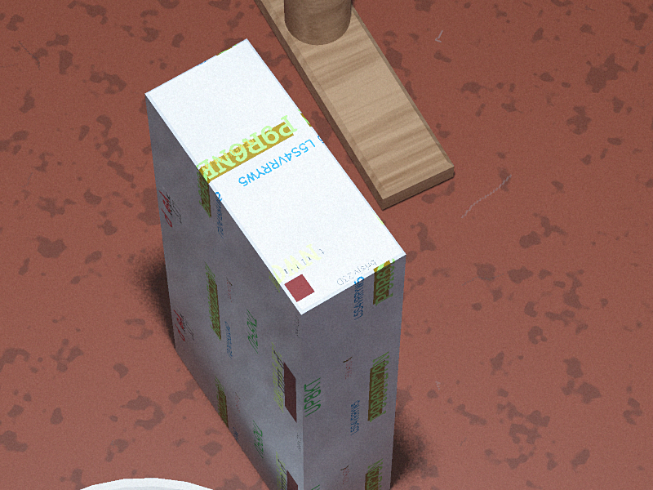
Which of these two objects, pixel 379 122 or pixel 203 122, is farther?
pixel 379 122

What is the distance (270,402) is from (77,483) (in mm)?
108

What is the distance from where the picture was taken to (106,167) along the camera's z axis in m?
0.925

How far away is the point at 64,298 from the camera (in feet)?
2.952

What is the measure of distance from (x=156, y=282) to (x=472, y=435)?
12.9cm

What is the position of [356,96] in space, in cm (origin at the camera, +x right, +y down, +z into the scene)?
(1.1, -5.5, 92.5)

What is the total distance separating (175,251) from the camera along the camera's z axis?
805 mm

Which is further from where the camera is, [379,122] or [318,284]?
[379,122]

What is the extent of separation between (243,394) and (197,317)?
30 millimetres

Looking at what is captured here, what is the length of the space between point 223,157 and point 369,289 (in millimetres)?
58

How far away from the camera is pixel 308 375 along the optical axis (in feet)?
2.416

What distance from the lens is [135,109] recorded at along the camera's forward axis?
0.936m

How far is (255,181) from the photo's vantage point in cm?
71.5

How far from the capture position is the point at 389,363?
0.767 m

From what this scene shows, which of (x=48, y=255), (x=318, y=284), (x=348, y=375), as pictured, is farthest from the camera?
(x=48, y=255)

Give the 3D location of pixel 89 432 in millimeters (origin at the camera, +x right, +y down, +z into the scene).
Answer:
(-84, 66, 875)

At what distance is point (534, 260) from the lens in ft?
2.977

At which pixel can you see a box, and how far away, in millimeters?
(277,278), 702 millimeters
